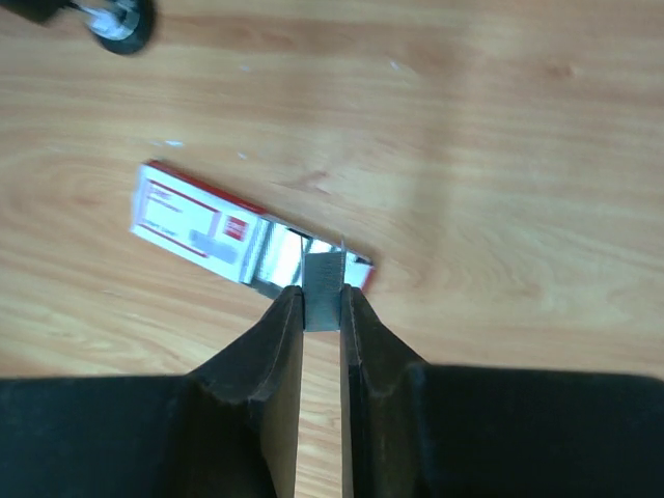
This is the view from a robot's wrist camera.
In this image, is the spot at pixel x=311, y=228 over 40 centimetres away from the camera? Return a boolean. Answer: False
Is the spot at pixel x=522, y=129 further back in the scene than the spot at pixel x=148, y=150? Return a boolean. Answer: False
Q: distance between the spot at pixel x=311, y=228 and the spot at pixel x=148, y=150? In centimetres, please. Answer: 9.6
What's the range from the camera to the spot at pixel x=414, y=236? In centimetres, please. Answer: 20.4
